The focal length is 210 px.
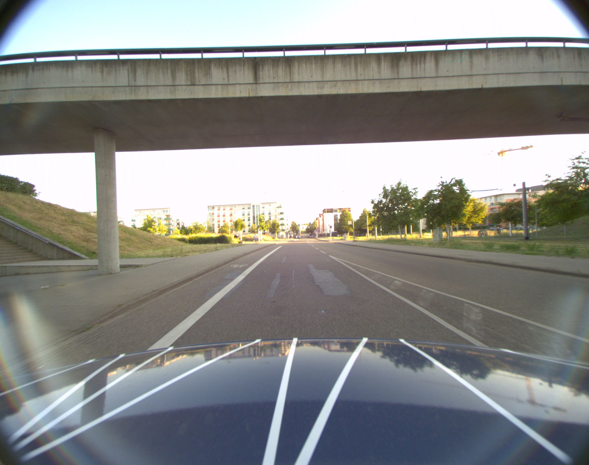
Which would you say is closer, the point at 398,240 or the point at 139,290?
the point at 139,290

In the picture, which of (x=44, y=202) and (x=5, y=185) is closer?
(x=5, y=185)

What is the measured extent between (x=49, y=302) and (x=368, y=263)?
1104cm

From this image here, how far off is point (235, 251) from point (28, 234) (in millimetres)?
12376

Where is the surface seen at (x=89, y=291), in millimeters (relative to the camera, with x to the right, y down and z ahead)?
(-5933, 1624, 5959)

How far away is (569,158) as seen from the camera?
67.7 feet

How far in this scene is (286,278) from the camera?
7.67 metres

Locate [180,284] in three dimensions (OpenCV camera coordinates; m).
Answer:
(-3.68, 1.58, 6.63)

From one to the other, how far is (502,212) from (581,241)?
11.0 meters

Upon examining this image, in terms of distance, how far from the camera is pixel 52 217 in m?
16.7

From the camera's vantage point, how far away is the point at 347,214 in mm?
68269

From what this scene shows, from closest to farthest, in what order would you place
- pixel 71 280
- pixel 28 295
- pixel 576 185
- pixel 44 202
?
pixel 28 295
pixel 71 280
pixel 44 202
pixel 576 185

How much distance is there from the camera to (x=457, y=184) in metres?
18.0

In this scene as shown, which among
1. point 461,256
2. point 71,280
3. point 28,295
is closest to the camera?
point 28,295

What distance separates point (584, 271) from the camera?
715 centimetres

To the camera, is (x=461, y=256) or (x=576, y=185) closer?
(x=461, y=256)

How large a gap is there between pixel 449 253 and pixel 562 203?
19463mm

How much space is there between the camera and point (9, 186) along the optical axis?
17.1 m

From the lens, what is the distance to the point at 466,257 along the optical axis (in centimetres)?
1143

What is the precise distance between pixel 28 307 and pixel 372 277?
919 centimetres

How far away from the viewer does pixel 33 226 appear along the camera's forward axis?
45.4ft

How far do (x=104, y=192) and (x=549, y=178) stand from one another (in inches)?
1482

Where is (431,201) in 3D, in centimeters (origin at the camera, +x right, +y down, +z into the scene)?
(1182, -294, 1802)
